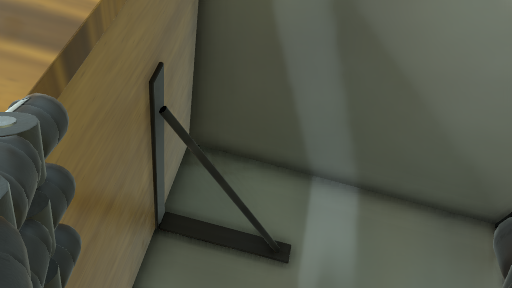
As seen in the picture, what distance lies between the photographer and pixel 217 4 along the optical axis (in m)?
0.493

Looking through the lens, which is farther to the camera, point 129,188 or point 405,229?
point 405,229

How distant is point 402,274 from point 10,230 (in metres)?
0.649

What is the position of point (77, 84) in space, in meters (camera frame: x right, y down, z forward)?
(-0.100, -0.033, 0.236)

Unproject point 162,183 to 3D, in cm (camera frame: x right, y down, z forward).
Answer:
(-12.1, 5.1, 54.5)

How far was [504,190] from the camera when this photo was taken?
647 mm

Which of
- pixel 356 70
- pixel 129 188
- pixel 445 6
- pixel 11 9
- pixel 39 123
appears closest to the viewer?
pixel 39 123

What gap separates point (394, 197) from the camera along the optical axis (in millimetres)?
717

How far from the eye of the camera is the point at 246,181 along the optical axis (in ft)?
2.251

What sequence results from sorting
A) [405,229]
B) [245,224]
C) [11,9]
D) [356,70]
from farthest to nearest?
[405,229] → [245,224] → [356,70] → [11,9]

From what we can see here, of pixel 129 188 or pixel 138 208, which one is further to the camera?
pixel 138 208

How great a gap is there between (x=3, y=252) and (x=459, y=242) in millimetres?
738

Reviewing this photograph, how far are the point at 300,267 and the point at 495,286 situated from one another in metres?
0.309

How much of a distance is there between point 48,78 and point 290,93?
43.4cm

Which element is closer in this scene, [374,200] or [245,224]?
[245,224]

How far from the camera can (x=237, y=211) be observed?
0.651 meters

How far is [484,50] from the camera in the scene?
0.470 metres

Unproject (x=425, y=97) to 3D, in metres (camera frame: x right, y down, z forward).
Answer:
(0.217, -0.060, 0.538)

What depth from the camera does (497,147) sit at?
580 millimetres

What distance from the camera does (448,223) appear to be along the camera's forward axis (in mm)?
704

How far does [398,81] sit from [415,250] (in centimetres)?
29.1

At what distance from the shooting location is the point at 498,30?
449 mm

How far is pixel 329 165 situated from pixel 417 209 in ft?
0.567
